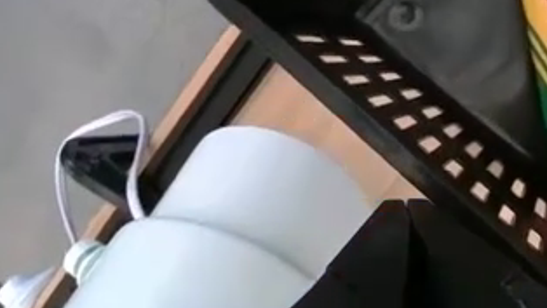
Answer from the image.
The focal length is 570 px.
[request] Give me the direct distance from the surface at (305,232) to the surface at (49,206). Tell me briefly.
[reply] Roughly 133.8 cm in a straight line.
[request] Checking: how far is the surface at (86,35) from my camera right now? Tell me briefly.
[reply] I'd say 135.7 cm.
[request] Now find how far the surface at (436,37) is from the surface at (86,35). Tell me briefly.
[reply] About 129.5 cm.
